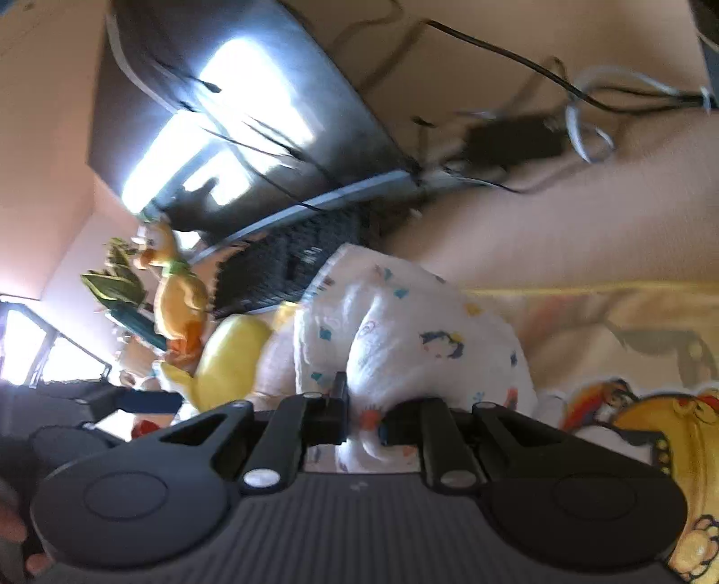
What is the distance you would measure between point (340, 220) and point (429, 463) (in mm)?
379

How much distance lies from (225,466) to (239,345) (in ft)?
0.91

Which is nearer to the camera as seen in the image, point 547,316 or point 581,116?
point 547,316

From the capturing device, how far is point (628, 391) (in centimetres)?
15.5

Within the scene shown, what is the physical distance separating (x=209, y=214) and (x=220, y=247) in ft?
0.33

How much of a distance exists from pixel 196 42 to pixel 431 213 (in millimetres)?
329

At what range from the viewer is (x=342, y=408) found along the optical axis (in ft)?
0.32

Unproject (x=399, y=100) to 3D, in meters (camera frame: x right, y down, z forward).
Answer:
(0.047, -0.251, 0.362)

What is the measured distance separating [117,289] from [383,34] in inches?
38.40

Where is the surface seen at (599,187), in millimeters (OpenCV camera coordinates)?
(222, -108, 243)

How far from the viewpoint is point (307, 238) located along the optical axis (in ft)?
1.49

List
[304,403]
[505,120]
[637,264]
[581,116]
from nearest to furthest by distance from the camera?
[304,403] → [637,264] → [581,116] → [505,120]

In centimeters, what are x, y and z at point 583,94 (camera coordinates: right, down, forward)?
(18.6, -17.6, 19.5)

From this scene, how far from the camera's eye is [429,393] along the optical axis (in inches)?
3.95

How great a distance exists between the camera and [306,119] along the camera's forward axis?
0.27 m

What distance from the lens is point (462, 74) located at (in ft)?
0.99

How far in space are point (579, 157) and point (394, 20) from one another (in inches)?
9.63

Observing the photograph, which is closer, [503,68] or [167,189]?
[503,68]

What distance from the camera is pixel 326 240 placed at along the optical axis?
42.6 cm

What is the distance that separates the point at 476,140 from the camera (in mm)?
340

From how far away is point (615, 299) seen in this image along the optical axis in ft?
0.62

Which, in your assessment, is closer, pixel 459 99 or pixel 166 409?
pixel 166 409

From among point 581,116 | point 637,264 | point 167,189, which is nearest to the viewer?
point 637,264
